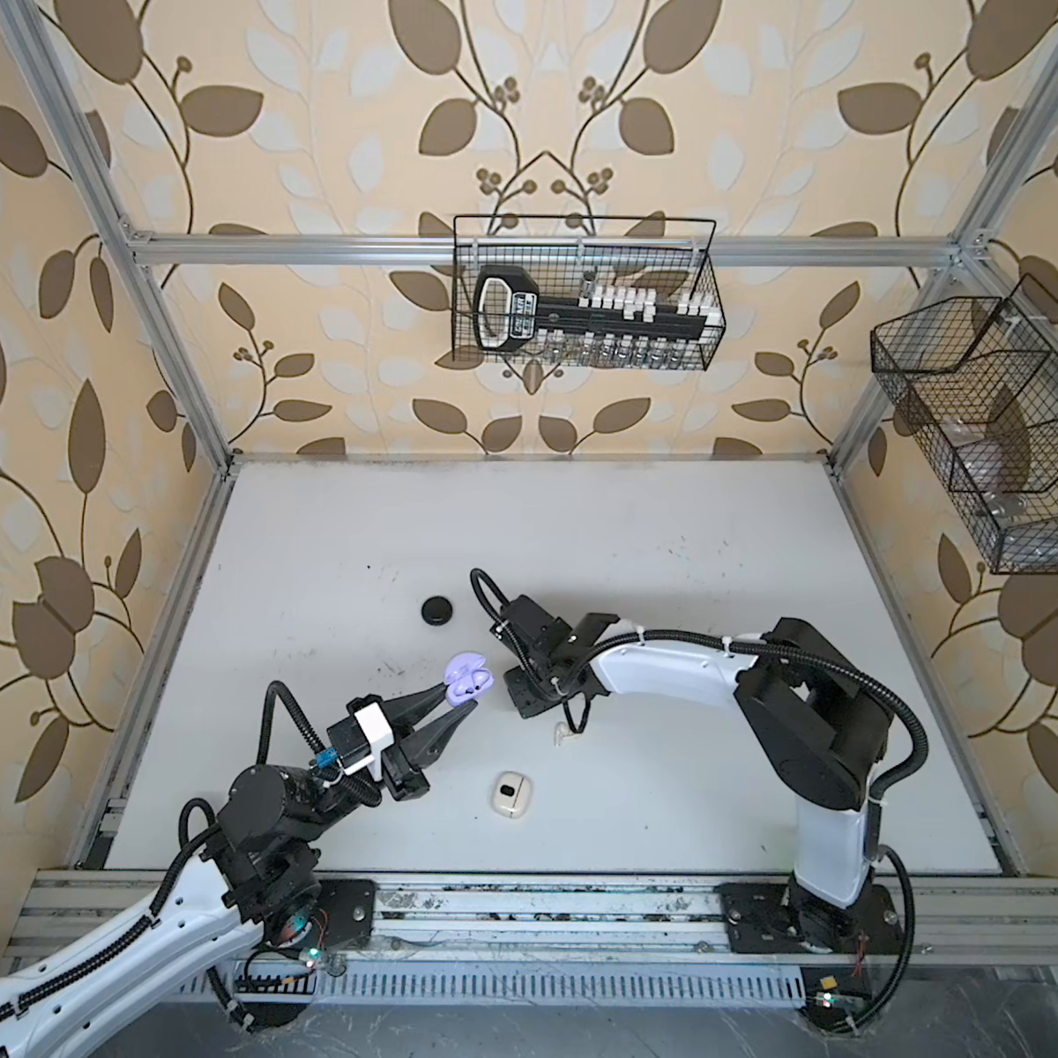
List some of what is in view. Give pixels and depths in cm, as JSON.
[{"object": "black round earbud case", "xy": [436, 610], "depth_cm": 101.0}, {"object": "beige earbud case", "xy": [511, 795], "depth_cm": 81.9}, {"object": "black tool in basket", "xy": [509, 313], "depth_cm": 85.3}]
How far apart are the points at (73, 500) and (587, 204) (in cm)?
80.3
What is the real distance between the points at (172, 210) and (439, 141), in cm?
39.0
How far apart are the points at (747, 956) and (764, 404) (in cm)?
84.6
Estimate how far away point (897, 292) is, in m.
0.998
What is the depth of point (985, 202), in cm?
86.6
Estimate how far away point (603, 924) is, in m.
0.754
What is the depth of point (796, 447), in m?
1.239
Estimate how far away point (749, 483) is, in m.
1.198
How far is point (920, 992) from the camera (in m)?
0.700
